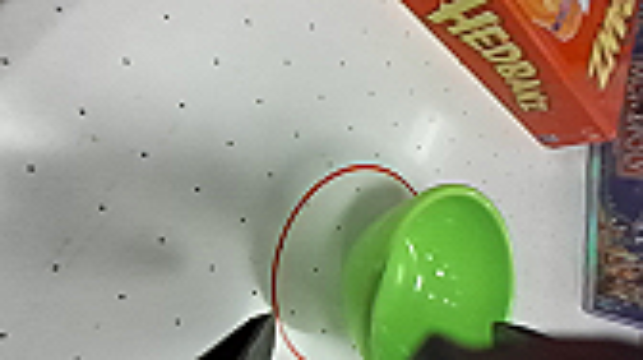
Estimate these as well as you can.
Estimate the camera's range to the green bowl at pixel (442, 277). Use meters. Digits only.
0.216
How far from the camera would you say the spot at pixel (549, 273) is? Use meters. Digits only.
0.350
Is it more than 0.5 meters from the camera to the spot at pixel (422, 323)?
No.
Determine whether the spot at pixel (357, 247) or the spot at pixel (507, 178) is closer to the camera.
spot at pixel (357, 247)
